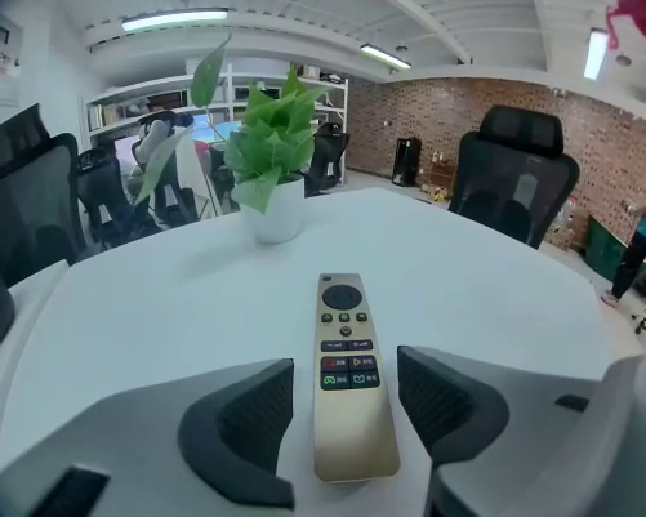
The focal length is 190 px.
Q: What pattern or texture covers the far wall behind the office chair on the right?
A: Brick pattern
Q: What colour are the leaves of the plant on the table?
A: Green
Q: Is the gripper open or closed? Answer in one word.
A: Open
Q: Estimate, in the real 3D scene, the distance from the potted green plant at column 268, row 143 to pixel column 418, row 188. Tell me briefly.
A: roughly 4.45 metres
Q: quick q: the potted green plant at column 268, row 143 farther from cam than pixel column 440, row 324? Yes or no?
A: Yes
